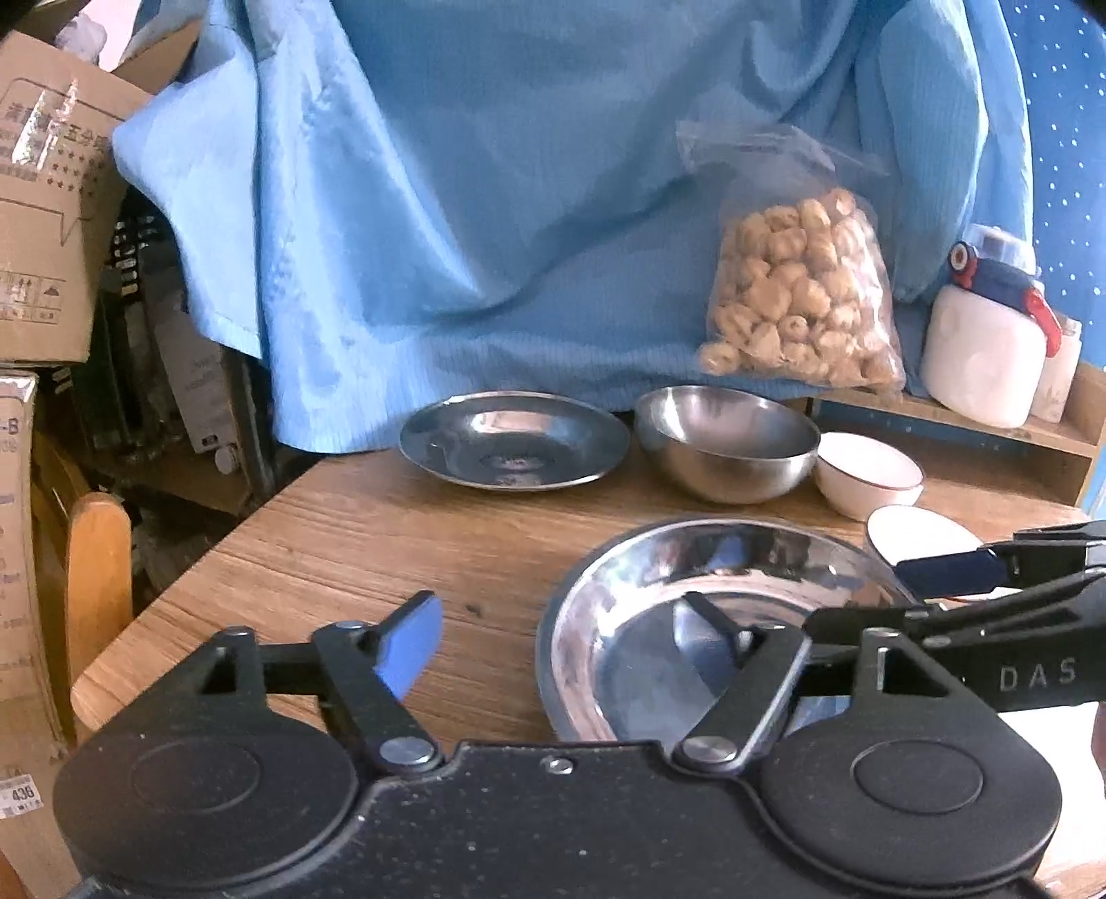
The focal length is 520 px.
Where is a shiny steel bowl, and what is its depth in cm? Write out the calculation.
Location: (501, 438)
Endpoints: (400, 436), (628, 446)
Apparent size = √((628 - 400)² + (446 - 436)²) = 228 px
Physical size ≈ 15.8 cm
Distance = focal length × physical size / apparent size = 520 × 15.8 / 228 = 36.0 cm
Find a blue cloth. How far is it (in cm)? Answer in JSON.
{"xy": [413, 204], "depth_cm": 33.2}
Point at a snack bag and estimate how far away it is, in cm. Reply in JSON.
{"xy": [800, 301], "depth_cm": 31.8}
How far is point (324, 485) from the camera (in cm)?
32.8
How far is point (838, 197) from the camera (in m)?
0.301
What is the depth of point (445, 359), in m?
0.418
